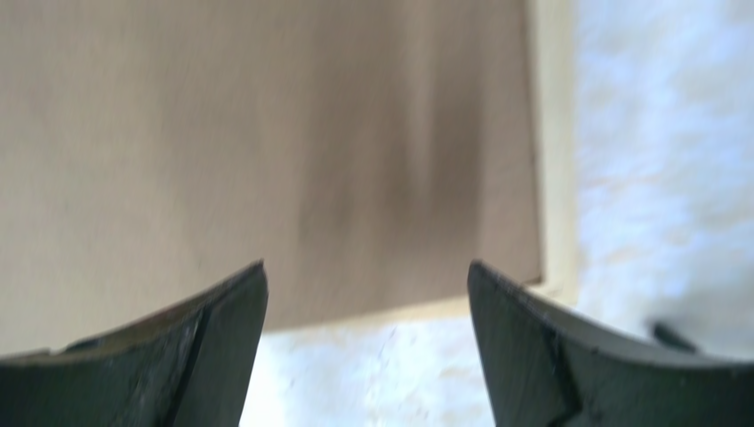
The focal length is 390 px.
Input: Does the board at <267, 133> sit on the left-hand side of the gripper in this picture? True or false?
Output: true
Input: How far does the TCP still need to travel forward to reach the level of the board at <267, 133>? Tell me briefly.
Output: 8.0 centimeters or so.
